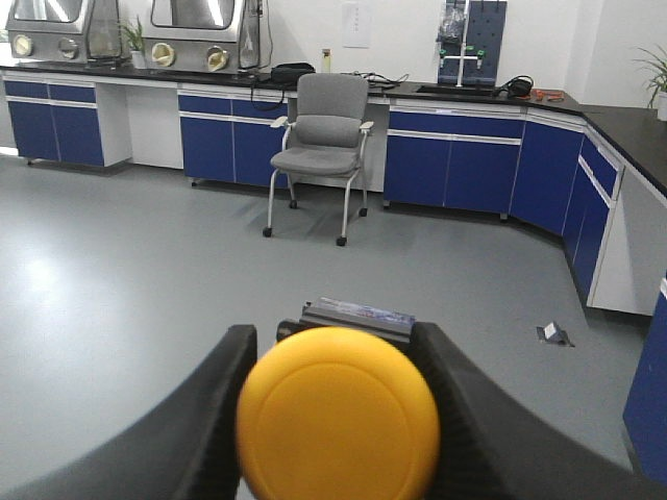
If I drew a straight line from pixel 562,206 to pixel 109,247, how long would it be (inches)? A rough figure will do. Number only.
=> 96
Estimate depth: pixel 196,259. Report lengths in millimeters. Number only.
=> 2619
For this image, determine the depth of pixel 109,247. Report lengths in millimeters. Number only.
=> 2731
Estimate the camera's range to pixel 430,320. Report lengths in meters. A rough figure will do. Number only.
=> 2.14
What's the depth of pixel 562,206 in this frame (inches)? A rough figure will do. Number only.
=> 112
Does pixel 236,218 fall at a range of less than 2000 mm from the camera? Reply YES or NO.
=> NO
